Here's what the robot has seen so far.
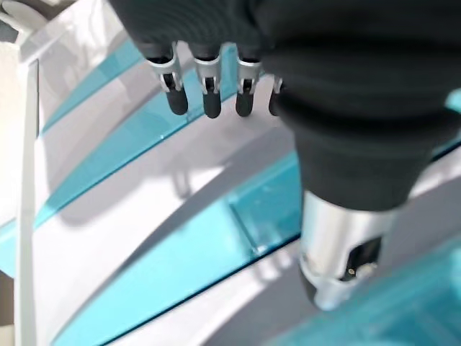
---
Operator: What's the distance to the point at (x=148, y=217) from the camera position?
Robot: Roughly 19.6 centimeters.
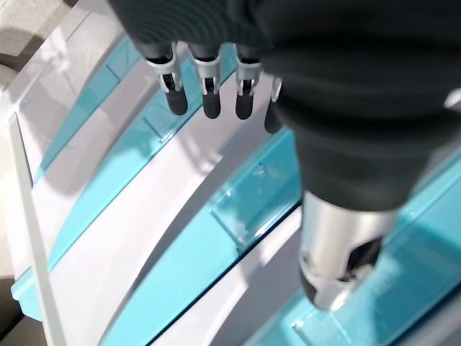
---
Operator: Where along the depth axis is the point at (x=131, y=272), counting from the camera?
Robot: Roughly 22.7 centimeters.
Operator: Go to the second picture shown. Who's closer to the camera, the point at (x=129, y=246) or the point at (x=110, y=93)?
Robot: The point at (x=129, y=246).
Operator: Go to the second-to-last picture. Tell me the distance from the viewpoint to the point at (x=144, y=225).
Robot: Roughly 19.5 centimeters.
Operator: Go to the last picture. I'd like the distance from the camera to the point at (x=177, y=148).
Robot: Roughly 23.5 centimeters.
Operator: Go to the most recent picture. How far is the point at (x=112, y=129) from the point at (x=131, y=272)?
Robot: Roughly 18.0 centimeters.
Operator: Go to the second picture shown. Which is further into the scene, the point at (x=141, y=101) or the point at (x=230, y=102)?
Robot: The point at (x=141, y=101).
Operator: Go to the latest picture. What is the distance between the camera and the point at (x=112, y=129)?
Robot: Roughly 28.8 centimeters.
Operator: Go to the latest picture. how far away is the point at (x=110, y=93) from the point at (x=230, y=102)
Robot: Roughly 18.9 centimeters.
